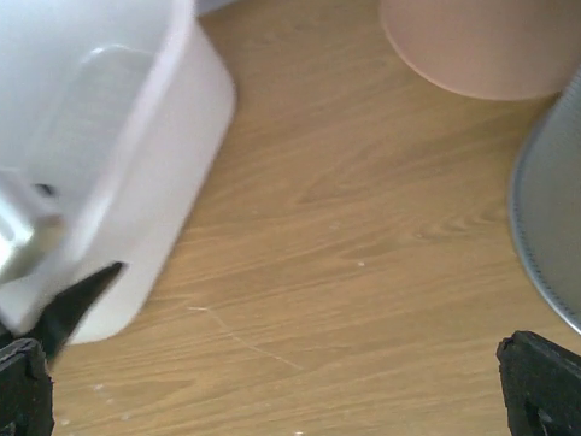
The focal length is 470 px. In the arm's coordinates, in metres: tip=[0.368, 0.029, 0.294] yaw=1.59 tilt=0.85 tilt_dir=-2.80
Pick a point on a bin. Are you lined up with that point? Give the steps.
Bin: at (145, 89)
Going straight down, the gripper lands at: (406, 360)
Error right in the image ~ -0.136 m
Error up in the image ~ 0.171 m
Image right, in the arm's axes = (cos(yaw), sin(yaw)) = (cos(1.59), sin(1.59)) = (-0.019, 1.000)
Image up, in the arm's axes = (-sin(yaw), cos(yaw)) = (-1.000, -0.019)
Move = error right * image right + error up * image up = -0.136 * (-0.019, 1.000) + 0.171 * (-1.000, -0.019) = (-0.168, -0.139) m
New position = tip + move = (0.368, 0.029) + (-0.168, -0.139) = (0.200, -0.110) m
Length of the move = sqrt((-0.168)**2 + (-0.139)**2) = 0.218 m
Lined up (within 0.02 m)? 0.218 >= 0.02, so no
